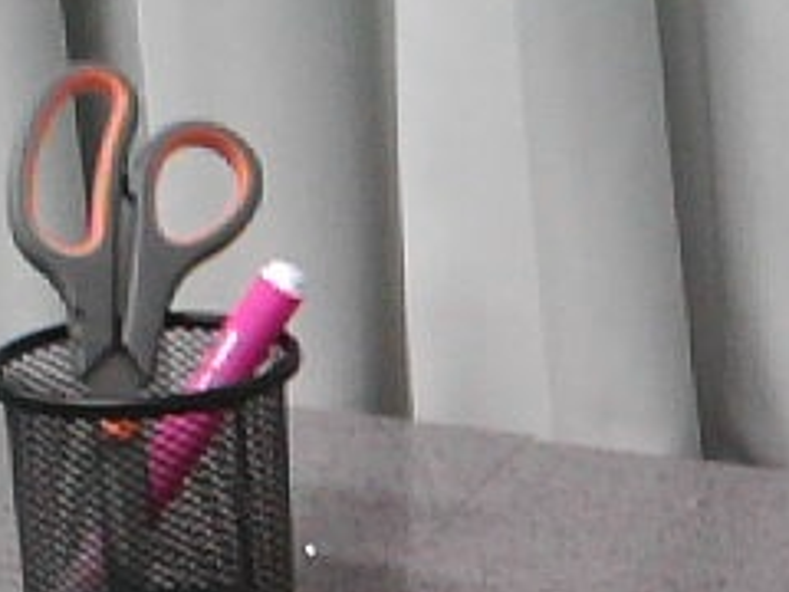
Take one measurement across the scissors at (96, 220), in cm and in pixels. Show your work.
True size ~ 6.2 cm
Opposite edges: (11, 169), (185, 275)
Size in pixels = sqrt((185 - 11)**2 + (275 - 169)**2) = 204 px
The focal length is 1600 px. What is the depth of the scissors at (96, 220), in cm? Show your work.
Depth = focal length * true size / size in pixels = 1600 * 6.2 / 204 = 48.6 cm
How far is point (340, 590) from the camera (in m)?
0.543
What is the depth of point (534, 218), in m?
0.656
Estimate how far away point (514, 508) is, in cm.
61.2
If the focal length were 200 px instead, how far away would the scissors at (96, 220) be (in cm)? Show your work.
Depth = focal length * true size / size in pixels = 200 * 6.2 / 204 = 6.1 cm
